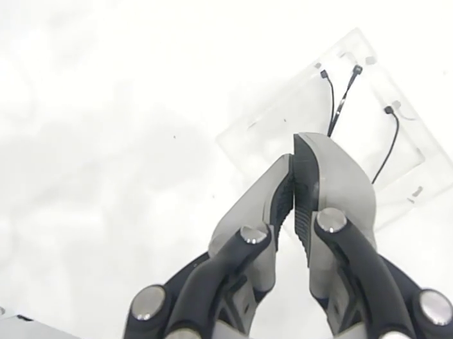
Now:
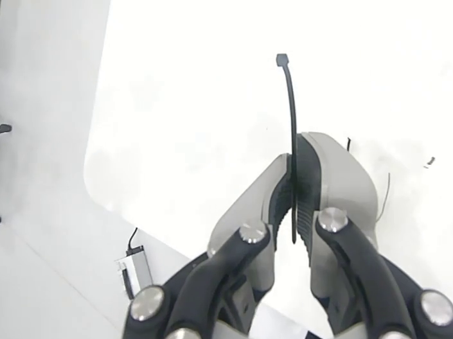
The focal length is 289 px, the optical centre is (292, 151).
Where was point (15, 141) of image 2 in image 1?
out of view
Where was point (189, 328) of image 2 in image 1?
on the gripper
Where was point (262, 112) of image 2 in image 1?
[166, 103]
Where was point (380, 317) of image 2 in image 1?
on the gripper
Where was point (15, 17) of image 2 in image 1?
out of view
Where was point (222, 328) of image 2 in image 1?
on the gripper
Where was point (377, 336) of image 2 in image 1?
on the gripper
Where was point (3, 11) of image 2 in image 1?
out of view
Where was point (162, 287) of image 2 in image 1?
on the gripper
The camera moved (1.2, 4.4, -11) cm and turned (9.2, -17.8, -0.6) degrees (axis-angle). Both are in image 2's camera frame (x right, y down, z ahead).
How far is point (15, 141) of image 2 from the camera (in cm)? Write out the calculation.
Match in image 1: out of view, so can't triangulate
Depth by eye ≈ 185.2 cm
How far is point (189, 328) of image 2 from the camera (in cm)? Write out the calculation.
Match in image 1: it moves with the camera, so can't triangulate
Depth by eye ≈ 6.2 cm
